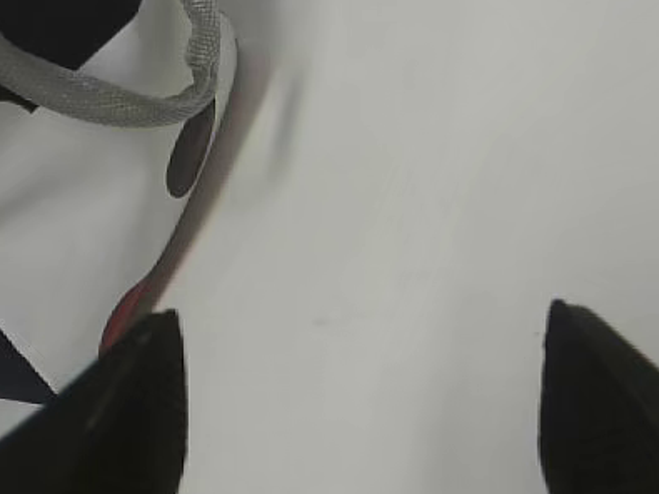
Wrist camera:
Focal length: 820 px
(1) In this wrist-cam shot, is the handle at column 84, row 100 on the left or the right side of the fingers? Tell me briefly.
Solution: Left, no doubt.
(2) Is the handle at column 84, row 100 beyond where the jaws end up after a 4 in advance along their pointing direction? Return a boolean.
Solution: true
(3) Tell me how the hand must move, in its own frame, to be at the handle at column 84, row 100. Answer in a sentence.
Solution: Go 3.9 in to the left, 0.9 in down and 7.7 in forward.
